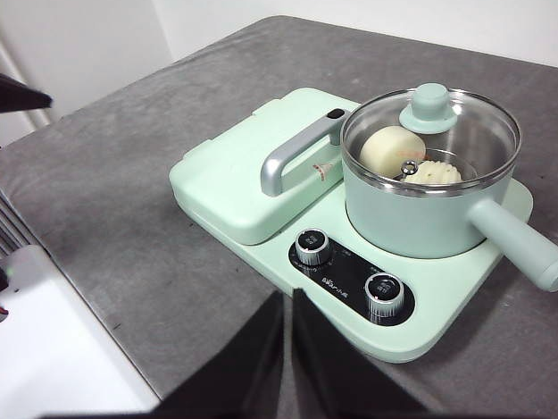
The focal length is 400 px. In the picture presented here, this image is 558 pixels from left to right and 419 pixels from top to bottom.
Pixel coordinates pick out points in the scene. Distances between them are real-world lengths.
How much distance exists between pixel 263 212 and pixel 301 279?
80 mm

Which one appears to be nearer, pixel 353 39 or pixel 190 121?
pixel 190 121

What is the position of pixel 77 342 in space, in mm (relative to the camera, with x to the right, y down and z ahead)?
(-217, 144, 441)

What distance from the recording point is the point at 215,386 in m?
0.074

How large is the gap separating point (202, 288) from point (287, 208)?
13.8 centimetres

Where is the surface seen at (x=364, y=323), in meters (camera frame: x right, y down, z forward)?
(0.073, 0.098, 0.344)

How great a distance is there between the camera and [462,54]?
76.3 cm

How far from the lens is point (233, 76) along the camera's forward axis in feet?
2.795

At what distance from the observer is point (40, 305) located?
48.6cm

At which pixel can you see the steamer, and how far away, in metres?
(421, 213), 0.341 metres

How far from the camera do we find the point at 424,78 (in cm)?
72.3

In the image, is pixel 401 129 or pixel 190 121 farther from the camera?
pixel 190 121

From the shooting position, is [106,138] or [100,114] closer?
[106,138]

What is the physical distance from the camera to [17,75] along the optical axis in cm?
130.8

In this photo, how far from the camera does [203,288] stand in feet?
1.525

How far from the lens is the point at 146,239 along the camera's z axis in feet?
1.764

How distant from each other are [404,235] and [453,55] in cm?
55.2

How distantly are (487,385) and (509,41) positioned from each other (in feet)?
2.059
